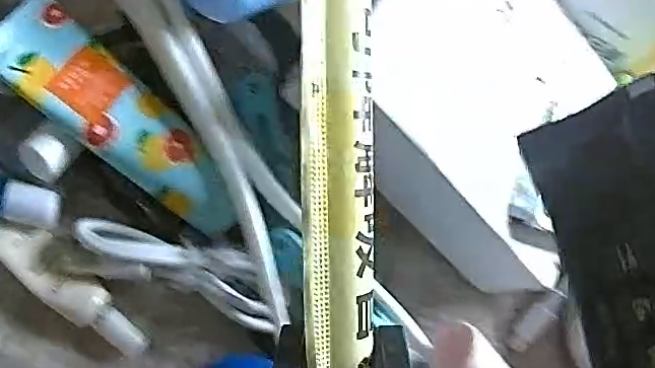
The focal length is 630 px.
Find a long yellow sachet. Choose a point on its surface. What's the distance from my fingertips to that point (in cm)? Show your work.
Where the fingertips would meet: pixel (343, 344), depth ≈ 13.1 cm
Long yellow sachet: pixel (335, 144), depth ≈ 9.5 cm
Forward = object depth - fingertip depth = 9.5 - 13.1 = -3.6 cm
Right of the fingertips ≈ -0.1 cm
Down from the fingertips ≈ -4.0 cm
Total distance = √(forward² + right² + down²) = √((-3.6)² + (-0.1)² + (-4.0)²) = 5.4 cm
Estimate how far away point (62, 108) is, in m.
0.178
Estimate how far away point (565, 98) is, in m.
0.243
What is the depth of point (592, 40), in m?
0.274
